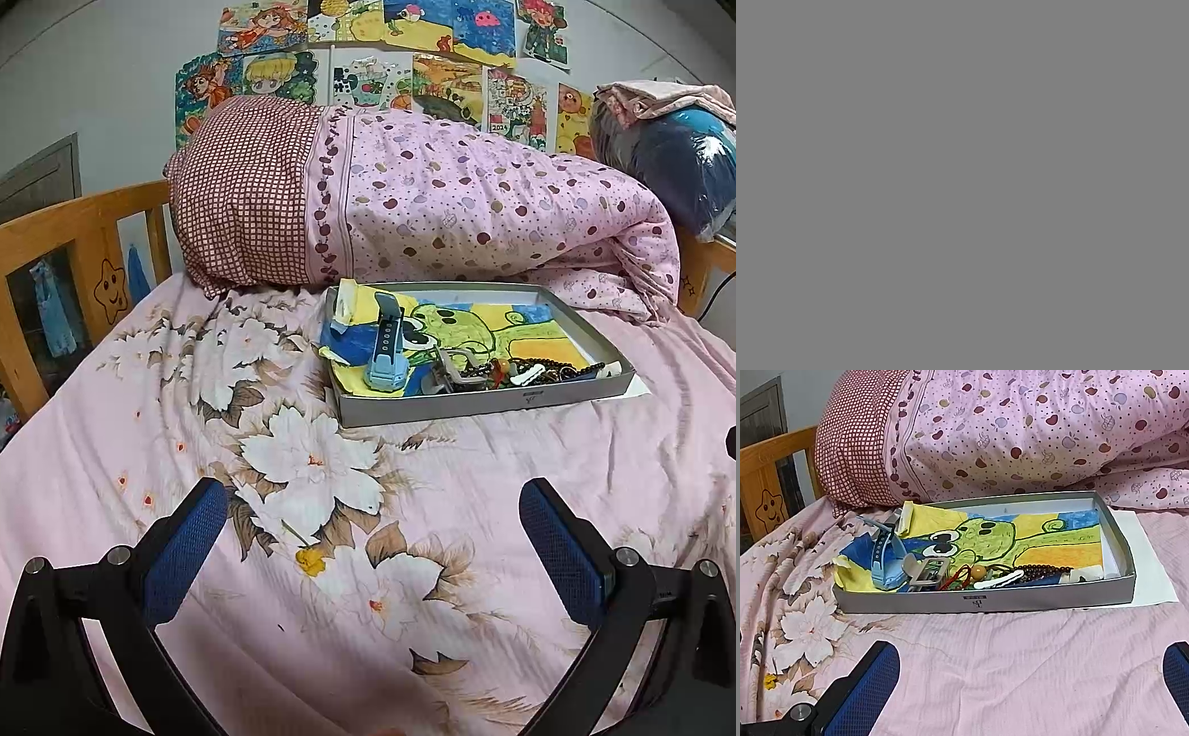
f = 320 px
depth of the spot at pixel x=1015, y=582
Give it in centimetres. Around 33.6 cm.
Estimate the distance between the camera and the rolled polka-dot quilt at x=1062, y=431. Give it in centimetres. 42.9 cm or so.
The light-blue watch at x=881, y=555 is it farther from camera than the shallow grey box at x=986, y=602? Yes.
